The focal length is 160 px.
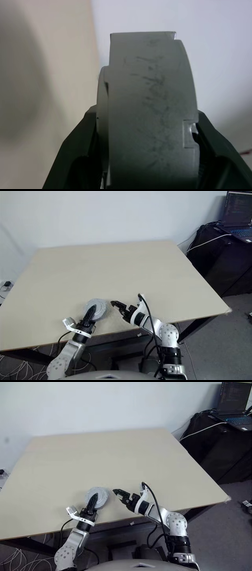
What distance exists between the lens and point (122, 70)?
0.066m

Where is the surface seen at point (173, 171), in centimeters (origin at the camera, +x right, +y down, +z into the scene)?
(1.7, 2.8, 5.7)

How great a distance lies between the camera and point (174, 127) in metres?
0.059

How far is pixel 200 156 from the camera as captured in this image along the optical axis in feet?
0.207

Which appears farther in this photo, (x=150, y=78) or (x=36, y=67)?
(x=36, y=67)

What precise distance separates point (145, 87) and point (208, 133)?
32mm

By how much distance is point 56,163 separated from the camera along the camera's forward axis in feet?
0.196

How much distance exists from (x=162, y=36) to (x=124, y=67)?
0.026 metres

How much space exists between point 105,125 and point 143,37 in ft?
0.147

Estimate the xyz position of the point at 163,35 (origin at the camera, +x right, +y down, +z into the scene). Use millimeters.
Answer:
(18, -28, 76)

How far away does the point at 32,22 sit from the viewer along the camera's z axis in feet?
0.468

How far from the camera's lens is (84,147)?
0.199 ft

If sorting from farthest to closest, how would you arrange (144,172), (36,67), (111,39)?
(36,67) → (111,39) → (144,172)

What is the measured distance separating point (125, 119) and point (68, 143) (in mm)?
26

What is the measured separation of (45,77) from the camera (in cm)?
16.4

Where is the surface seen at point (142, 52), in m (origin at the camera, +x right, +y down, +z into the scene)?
(0.007, -0.018, 0.070)

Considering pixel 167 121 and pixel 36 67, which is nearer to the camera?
pixel 167 121

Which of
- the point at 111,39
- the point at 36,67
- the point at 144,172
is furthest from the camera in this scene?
the point at 36,67

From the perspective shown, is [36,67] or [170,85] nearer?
[170,85]

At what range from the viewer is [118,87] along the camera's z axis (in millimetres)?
63

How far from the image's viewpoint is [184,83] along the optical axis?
0.063 m

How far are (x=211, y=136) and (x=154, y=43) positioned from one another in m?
0.047

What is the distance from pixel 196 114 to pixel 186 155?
0.051ft
